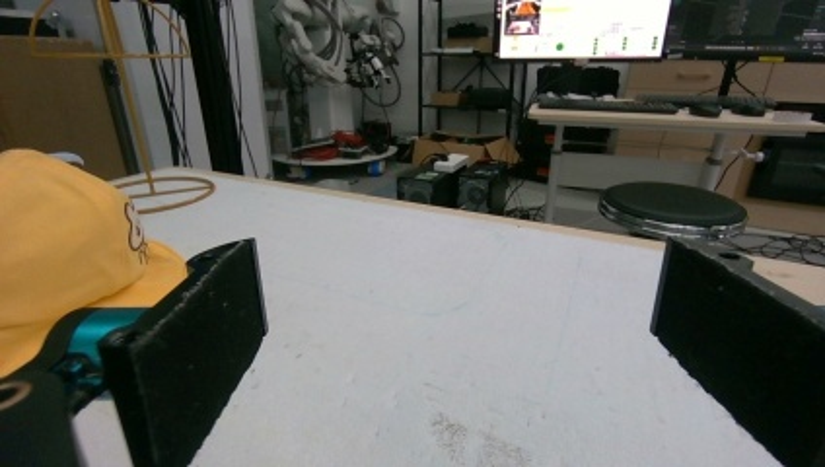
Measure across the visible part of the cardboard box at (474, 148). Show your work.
Physical span ~ 64.3 cm
Edges: (415, 148), (514, 148)
Span in pixels = 514 - 415 = 99 px
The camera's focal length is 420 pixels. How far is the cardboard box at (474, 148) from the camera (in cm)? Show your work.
Depth = focal length * physical span / span in pixels = 420 * 64.3 / 99 = 272.8 cm
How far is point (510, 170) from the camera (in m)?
2.802
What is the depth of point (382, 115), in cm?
361.4
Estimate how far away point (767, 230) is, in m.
2.135
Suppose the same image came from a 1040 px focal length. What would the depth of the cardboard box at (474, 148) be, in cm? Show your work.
Depth = focal length * physical span / span in pixels = 1040 * 64.3 / 99 = 675.5 cm
